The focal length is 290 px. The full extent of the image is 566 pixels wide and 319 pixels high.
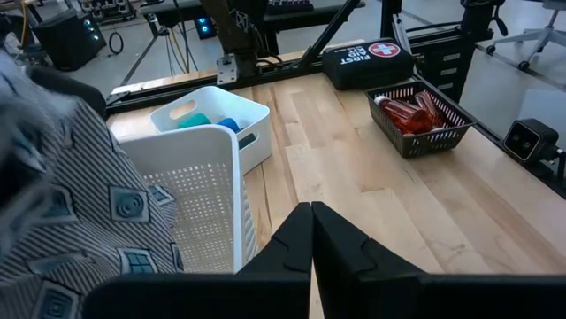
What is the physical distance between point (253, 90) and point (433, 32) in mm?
560

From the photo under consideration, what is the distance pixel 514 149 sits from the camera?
408mm

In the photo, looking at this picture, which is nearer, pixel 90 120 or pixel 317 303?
pixel 90 120

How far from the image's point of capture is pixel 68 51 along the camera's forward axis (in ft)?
12.60

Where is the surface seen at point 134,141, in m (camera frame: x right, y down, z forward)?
(-0.090, -0.012, 0.171)

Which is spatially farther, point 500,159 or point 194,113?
point 194,113

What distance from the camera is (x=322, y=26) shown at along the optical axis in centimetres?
119.3

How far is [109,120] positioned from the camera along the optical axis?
28.29 inches

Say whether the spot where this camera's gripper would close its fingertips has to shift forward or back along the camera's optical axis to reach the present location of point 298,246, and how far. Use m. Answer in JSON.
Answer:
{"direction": "back", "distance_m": 0.040}

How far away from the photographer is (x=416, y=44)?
765 mm

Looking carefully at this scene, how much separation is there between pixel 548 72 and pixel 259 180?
10.042 ft

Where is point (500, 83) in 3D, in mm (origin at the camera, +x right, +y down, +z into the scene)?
(1785, -647, 2345)

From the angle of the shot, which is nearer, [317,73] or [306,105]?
[306,105]

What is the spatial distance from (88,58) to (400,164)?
5.04 m

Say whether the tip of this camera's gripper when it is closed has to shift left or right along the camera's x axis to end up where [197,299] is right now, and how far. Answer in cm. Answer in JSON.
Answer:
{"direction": "left", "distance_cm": 2.1}

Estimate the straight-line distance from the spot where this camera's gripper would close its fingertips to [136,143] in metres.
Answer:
0.12

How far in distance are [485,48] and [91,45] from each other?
5.12 meters

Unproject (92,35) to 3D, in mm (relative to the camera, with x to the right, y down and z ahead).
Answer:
(-2851, -1871, 4178)

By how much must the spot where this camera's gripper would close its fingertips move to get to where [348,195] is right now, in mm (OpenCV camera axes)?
(80, 28, 298)

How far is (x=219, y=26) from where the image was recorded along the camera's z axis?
61.5cm

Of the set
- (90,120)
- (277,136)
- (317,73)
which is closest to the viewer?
(90,120)

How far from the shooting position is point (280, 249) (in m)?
0.07

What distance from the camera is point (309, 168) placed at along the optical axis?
46.3 cm

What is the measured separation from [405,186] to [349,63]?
1.087ft

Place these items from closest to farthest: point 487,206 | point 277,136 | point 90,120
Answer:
point 90,120 → point 487,206 → point 277,136

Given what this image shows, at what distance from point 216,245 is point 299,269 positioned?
7.13 inches

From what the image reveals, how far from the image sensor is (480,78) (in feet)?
8.12
